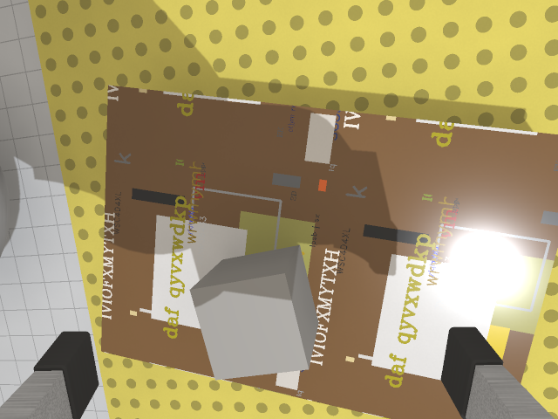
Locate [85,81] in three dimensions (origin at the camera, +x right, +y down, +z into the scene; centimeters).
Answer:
(-10.3, -6.8, 21.1)

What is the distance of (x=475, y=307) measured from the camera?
16.0 cm

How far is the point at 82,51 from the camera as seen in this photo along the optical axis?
0.21 meters

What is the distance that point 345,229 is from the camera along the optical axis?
0.540ft

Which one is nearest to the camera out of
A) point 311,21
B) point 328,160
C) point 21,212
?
point 328,160

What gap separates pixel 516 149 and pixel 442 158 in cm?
2.6

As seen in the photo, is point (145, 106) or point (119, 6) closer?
point (145, 106)

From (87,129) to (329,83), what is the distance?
0.431 ft

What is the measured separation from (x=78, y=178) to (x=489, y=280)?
0.692 ft

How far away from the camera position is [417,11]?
17.5 cm

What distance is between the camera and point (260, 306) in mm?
139

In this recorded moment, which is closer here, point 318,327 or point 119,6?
point 318,327

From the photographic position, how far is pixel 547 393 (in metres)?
0.19

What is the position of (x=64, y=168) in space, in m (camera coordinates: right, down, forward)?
(-0.120, -0.023, 0.223)

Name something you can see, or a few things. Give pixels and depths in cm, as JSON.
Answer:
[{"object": "block", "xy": [257, 314], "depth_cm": 14.0}, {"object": "book", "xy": [359, 227], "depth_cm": 16.3}]

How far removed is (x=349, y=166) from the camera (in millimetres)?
160

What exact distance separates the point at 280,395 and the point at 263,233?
4.21 inches

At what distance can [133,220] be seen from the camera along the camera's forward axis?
0.18 meters
